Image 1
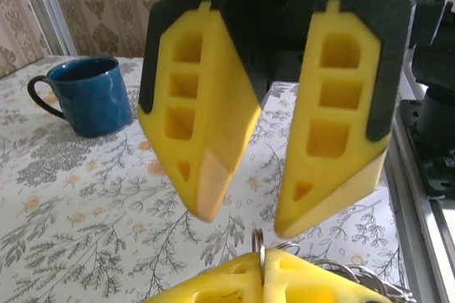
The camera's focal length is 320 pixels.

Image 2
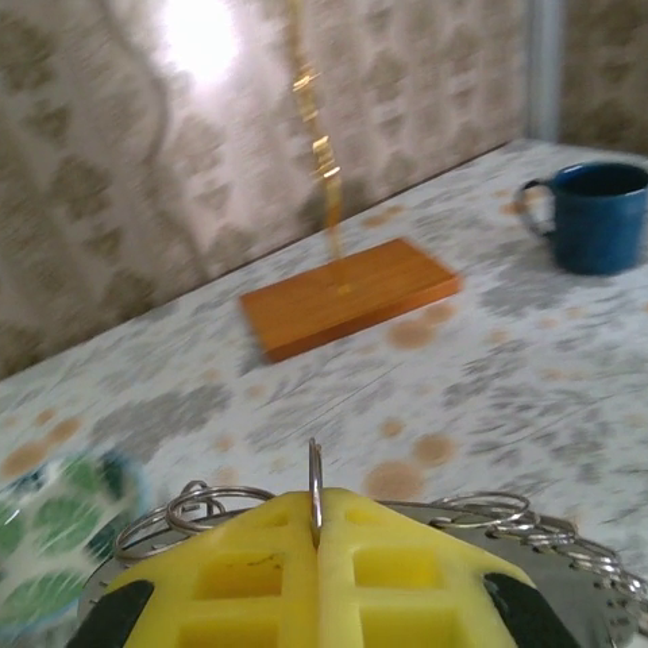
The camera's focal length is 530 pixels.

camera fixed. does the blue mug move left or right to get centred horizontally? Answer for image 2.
left
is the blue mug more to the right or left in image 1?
left
